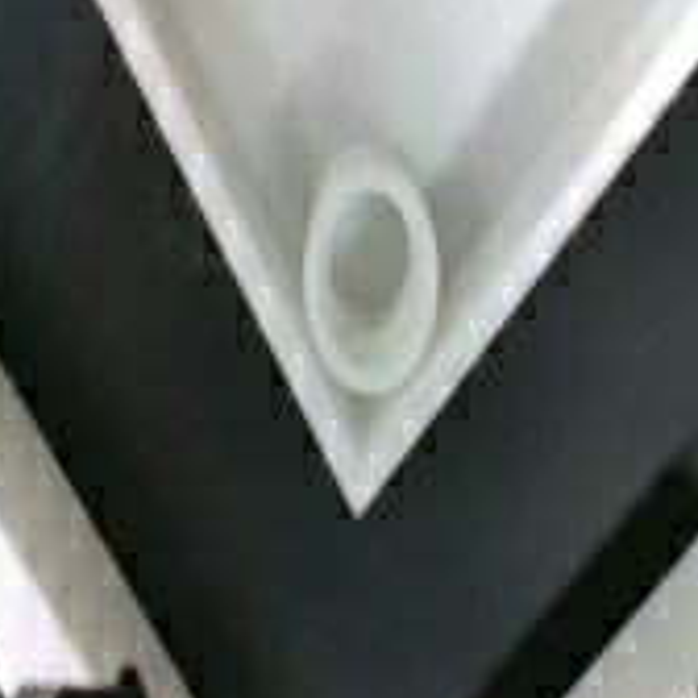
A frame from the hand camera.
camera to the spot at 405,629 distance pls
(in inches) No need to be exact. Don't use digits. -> eight inches
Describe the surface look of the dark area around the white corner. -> It looks plain and dark, with no clear pattern.
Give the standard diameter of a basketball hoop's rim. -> 18 inches (about 46 cm)
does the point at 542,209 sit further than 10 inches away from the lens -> no
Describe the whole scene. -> A whitish, hollow, ring-like object sits in the corner of a white tray or box with raised edges. The tray rests on a dark surface, and pale areas show at the lower left and lower right corners of the view.
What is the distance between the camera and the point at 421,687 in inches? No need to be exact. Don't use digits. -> eight inches
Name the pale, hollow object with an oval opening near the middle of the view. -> a whitish ring or short tube
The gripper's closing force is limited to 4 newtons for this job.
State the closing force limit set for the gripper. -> 4 newtons
